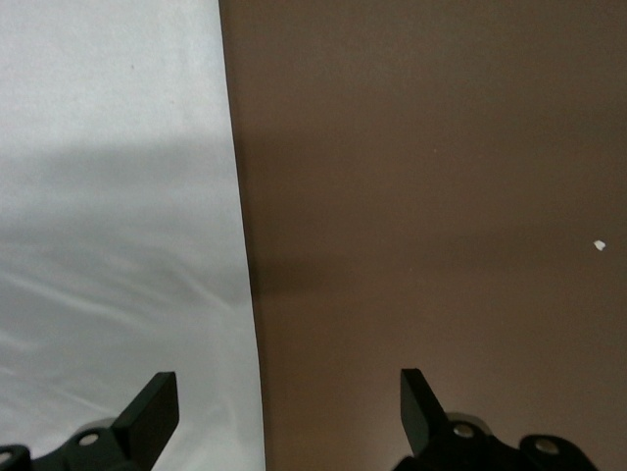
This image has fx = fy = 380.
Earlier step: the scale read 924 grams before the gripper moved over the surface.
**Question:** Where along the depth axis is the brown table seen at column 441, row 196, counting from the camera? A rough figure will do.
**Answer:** Close to 30 cm.

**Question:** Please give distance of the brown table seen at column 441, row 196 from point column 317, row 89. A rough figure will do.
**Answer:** Straight line: 12 cm.

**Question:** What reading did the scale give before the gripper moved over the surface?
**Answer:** The scale read 924 grams.

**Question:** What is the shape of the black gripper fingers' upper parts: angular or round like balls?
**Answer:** The upper parts of the black gripper fingers are angular.

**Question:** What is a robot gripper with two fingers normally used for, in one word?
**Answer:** Grasping

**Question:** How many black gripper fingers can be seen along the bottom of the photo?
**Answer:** Two fingers

